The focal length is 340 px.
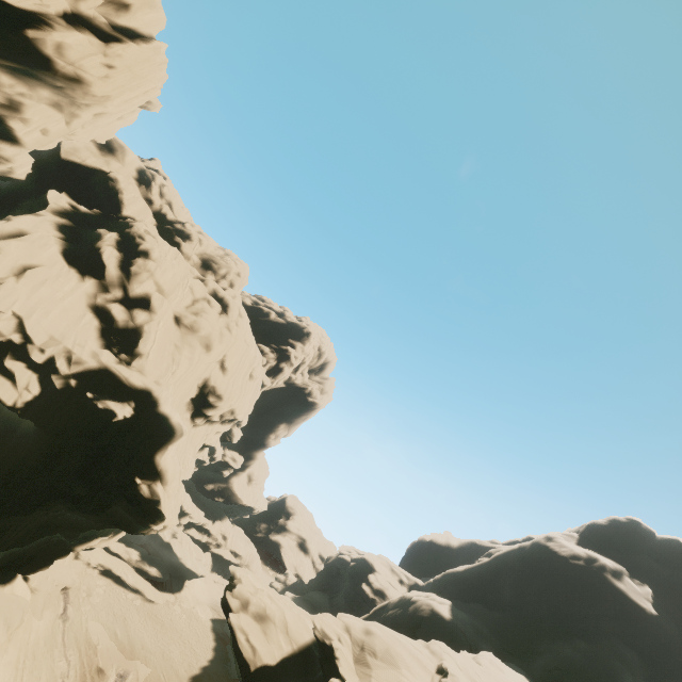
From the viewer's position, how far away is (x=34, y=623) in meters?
30.9

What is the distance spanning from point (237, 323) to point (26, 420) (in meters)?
19.8

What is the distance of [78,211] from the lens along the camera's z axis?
33.2m

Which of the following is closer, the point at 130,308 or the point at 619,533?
the point at 130,308

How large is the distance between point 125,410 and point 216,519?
5610 cm

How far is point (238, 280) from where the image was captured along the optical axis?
4559 cm

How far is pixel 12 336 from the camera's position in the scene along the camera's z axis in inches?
746

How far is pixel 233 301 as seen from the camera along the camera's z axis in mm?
39469

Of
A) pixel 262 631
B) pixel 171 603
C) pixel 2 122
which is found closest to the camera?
pixel 262 631

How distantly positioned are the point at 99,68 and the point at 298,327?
4108 cm

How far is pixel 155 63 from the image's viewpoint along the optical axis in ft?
87.4

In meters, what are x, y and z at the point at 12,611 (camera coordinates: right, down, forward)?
(-27.10, 22.27, 28.11)

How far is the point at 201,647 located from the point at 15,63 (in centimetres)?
5844

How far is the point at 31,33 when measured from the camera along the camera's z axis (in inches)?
806

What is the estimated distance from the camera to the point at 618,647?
123ft

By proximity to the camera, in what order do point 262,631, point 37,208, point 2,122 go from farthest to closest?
point 37,208
point 2,122
point 262,631

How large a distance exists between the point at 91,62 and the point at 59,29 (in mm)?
2134

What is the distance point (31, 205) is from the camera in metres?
31.0

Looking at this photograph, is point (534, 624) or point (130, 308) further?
point (534, 624)

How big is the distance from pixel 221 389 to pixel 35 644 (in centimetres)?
2683

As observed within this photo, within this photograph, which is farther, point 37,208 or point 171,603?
point 171,603

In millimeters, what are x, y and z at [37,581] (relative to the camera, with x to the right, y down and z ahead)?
(-29506, 23387, 33188)

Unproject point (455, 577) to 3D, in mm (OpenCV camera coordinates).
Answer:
(17164, 35366, 51094)
